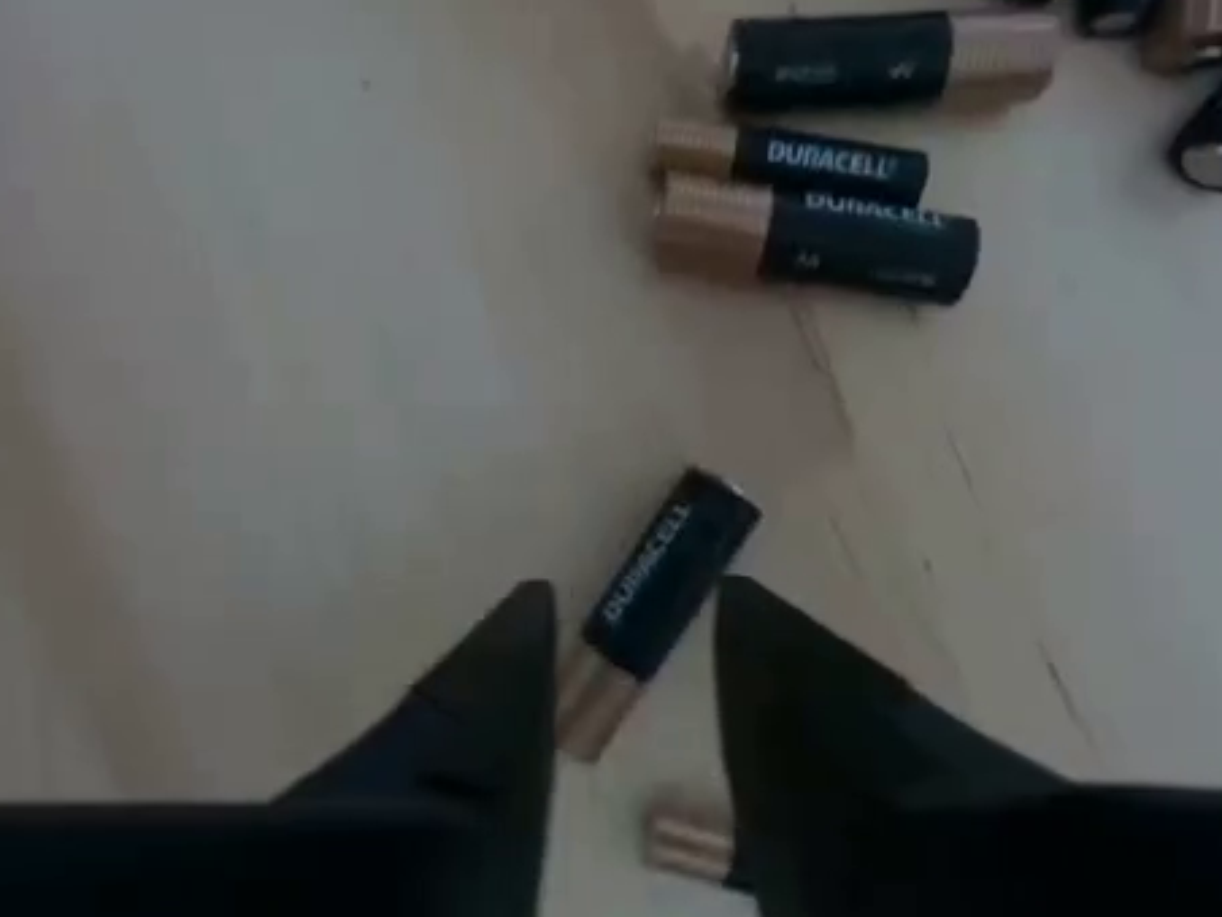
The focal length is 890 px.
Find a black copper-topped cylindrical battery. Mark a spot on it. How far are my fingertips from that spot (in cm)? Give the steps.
Where the fingertips would meet: pixel (622, 613), depth ≈ 10.9 cm
Black copper-topped cylindrical battery: pixel (758, 155), depth ≈ 13.5 cm
Ahead = object depth - fingertip depth = 13.5 - 10.9 = 2.6 cm
Right of the fingertips ≈ 2.3 cm
Down from the fingertips ≈ -6.6 cm
Straight-line distance = sqrt(ahead^2 + right^2 + down^2) = sqrt(2.6^2 + 2.3^2 + (-6.6)^2) = 7.5 cm
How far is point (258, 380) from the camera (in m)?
0.15
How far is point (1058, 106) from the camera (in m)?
0.14
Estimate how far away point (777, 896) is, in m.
0.08
